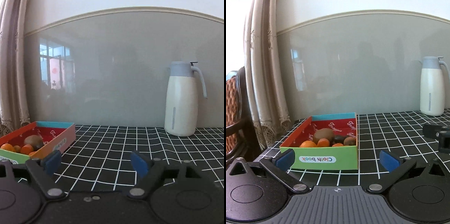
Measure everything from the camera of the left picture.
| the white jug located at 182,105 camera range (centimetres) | 42.4 |
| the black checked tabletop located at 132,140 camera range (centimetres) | 43.5 |
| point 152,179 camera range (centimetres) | 6.6 |
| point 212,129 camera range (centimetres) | 48.4 |
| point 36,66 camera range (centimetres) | 63.6 |
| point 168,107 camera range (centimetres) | 46.4 |
